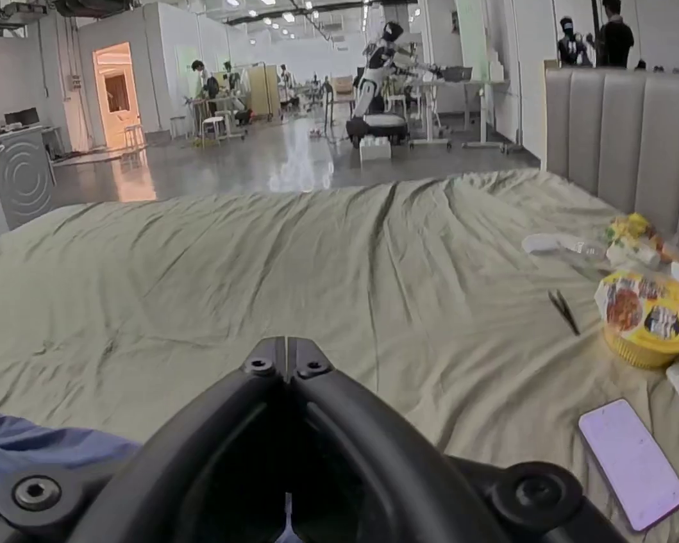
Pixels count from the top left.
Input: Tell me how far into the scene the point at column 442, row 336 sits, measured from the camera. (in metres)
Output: 0.51 m
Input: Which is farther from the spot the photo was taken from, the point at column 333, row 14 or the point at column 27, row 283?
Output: the point at column 333, row 14
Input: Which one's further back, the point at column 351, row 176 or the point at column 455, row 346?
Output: the point at column 351, row 176
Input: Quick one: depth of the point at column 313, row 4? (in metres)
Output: 5.97 m
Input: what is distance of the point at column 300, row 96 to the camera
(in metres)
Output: 6.44 m
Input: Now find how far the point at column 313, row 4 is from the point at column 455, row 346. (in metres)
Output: 7.75 m
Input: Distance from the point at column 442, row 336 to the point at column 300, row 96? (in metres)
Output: 6.92 m
